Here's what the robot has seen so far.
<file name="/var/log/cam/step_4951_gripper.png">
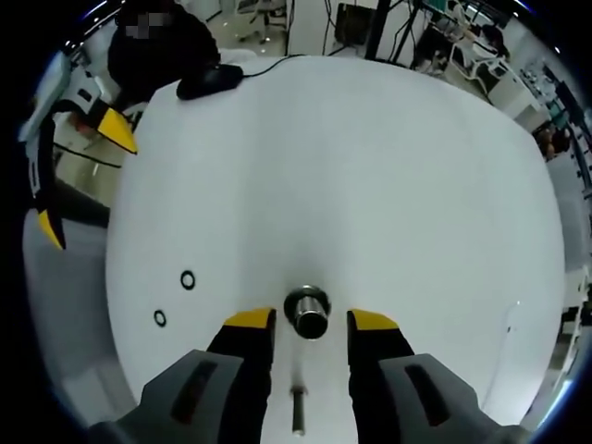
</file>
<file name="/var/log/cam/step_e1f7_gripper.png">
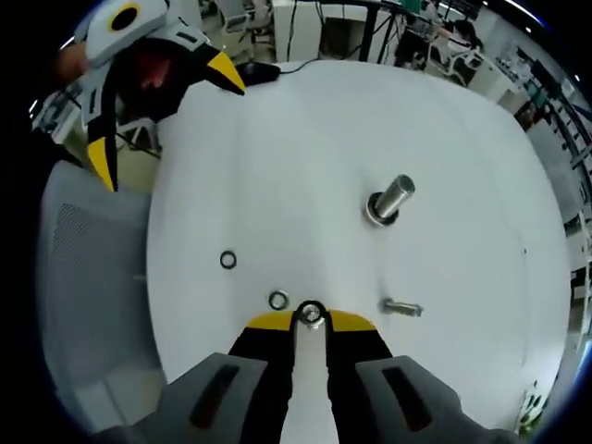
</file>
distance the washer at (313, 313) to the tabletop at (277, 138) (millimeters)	200
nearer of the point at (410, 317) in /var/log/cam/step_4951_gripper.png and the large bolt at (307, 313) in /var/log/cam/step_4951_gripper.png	large bolt at (307, 313) in /var/log/cam/step_4951_gripper.png
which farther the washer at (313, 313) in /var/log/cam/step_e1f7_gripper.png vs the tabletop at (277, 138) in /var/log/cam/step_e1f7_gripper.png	tabletop
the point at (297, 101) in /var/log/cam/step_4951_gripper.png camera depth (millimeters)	207
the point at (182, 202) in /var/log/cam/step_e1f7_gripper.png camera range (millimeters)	200
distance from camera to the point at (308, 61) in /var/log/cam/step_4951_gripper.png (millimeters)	229
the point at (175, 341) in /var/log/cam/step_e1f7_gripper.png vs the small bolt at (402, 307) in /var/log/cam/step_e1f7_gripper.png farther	point at (175, 341) in /var/log/cam/step_e1f7_gripper.png
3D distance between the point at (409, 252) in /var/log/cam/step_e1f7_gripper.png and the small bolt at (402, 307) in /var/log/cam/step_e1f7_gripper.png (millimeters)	70
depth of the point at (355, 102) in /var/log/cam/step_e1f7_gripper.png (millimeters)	252
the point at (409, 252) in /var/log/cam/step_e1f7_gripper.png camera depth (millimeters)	180
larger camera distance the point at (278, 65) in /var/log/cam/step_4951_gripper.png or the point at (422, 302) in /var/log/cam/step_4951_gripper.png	point at (278, 65) in /var/log/cam/step_4951_gripper.png
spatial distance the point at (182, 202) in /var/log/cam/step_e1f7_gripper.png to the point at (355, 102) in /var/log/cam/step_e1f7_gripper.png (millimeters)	282
